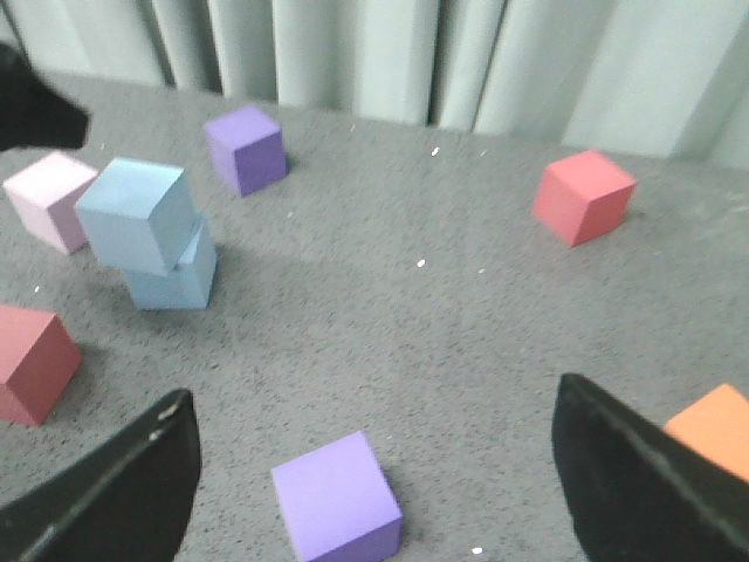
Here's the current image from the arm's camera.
Q1. L/R offset to the purple cube near x=339, y=506 from the tips? Roughly is fine. Tell me briefly.
A1. Roughly 2 cm left.

Q2. How much up-down offset separates the purple cube near x=339, y=506 from the TCP's approach line in the tool frame? Roughly is fine. Tell me briefly.
A2. 18 cm down relative to the gripper axis.

Q3. Suppose you drive the end effector forward by 30 cm. Would you still come up short of the purple cube near x=339, y=506? Answer yes or no.
A3. No

